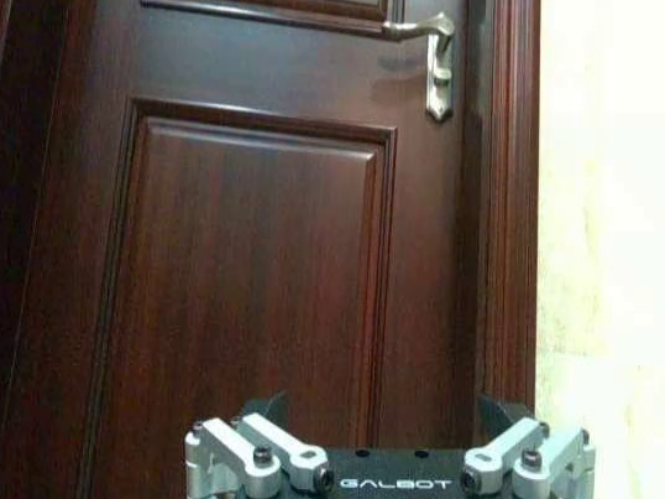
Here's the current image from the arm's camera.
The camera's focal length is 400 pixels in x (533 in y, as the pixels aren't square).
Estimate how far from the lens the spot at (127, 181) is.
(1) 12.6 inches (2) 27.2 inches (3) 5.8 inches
2
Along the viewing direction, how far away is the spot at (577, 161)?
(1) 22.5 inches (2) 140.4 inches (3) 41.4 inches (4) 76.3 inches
1
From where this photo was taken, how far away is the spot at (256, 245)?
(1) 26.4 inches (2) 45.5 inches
1
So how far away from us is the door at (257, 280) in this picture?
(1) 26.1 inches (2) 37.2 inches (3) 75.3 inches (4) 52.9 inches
1
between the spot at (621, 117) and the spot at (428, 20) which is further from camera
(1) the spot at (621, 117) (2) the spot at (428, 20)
2
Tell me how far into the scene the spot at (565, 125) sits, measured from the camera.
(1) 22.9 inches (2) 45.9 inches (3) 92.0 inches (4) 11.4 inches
1
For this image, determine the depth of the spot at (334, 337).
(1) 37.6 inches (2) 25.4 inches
2
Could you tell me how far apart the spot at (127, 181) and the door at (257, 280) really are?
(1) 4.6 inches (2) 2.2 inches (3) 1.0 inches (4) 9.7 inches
4
